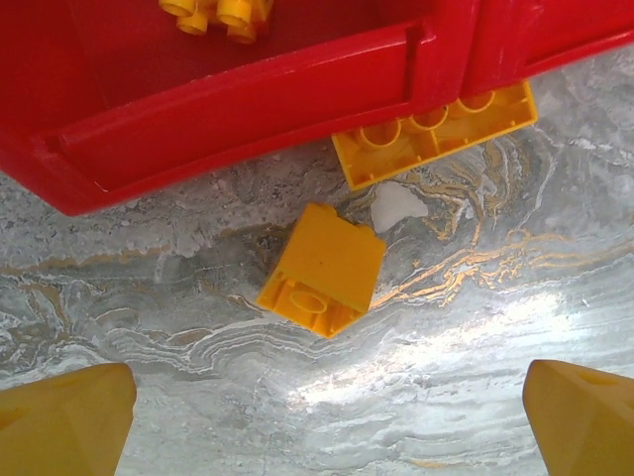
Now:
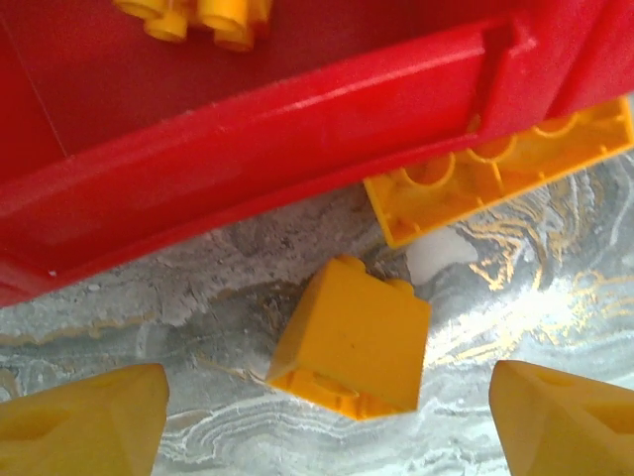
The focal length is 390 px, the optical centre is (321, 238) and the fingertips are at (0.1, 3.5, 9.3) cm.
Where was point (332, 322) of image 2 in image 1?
[306, 244]
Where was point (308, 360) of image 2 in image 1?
[286, 269]
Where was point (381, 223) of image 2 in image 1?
[344, 171]
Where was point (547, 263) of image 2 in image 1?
[484, 220]
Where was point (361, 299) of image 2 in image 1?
[329, 232]
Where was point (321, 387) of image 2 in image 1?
[298, 304]
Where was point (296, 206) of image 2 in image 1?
[285, 163]
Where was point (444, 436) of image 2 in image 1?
[400, 362]
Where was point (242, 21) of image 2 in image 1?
[247, 19]
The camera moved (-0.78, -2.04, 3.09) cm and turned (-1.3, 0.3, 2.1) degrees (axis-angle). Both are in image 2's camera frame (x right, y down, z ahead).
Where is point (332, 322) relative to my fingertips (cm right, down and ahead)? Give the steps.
Match in image 1: (306, 244)
Lens distortion: small
With the camera's turn undone = (306, 244) rotated by (1.3, -0.3, -2.1) degrees = (304, 236)
Disparity in y = 236 − 322 = -86 px
Pixels from centre = 236 − 238 = -2 px
Depth = (focal length × move down − pixels from centre × move ahead) ÷ disparity = (390 × (-2.04) − (-2) × 3.09) ÷ (-86) = (-795.6 − (-6.18)) ÷ (-86) = -789.42 ÷ (-86) = 9.2 cm
Right of the camera = (x − centre x) × depth ÷ focal length = (332 − 321) × 9.2 ÷ 390 = 0.3 cm
Down from the camera = (y − centre y) × depth ÷ focal length = (322 − 238) × 9.2 ÷ 390 = 2.0 cm
From the fingertips = (right, down, depth) − fingertips = (0.3, 2.0, 9.2) − (0.1, 3.5, 9.3) = (0.2, -1.5, -0.1) cm
Between the fingers? maybe
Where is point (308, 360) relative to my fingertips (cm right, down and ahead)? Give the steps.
Match in image 1: (286, 269)
Lens distortion: small
With the camera's turn undone = (286, 269) rotated by (1.3, -0.3, -2.1) degrees = (285, 261)
Disparity in y = 261 − 360 = -99 px
Pixels from centre = 261 − 238 = 23 px
Depth = (focal length × move down − pixels from centre × move ahead) ÷ disparity = (390 × (-2.04) − 23 × 3.09) ÷ (-99) = (-795.6 − 71.07) ÷ (-99) = -866.67 ÷ (-99) = 8.8 cm
Right of the camera = (x − centre x) × depth ÷ focal length = (308 − 321) × 8.8 ÷ 390 = -0.3 cm
Down from the camera = (y − centre y) × depth ÷ focal length = (360 − 238) × 8.8 ÷ 390 = 2.8 cm
From the fingertips = (right, down, depth) − fingertips = (-0.3, 2.8, 8.8) − (0.1, 3.5, 9.3) = (-0.4, -0.7, -0.5) cm
Between the fingers? yes
